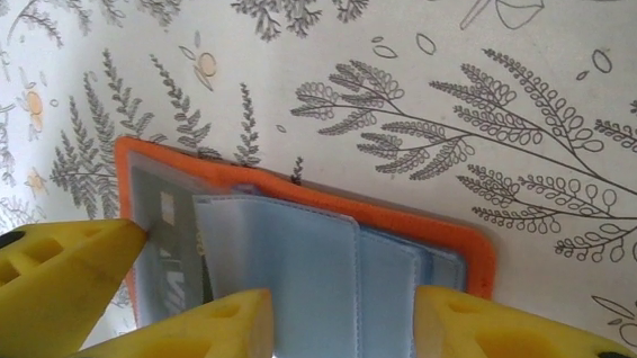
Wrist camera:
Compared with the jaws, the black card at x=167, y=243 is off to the left.
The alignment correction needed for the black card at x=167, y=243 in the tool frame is 63 mm to the left and 30 mm down.
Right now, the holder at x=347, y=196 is 33 mm from the gripper tips.
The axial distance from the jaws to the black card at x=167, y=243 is 60 mm.
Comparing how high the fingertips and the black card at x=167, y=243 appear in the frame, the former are lower.
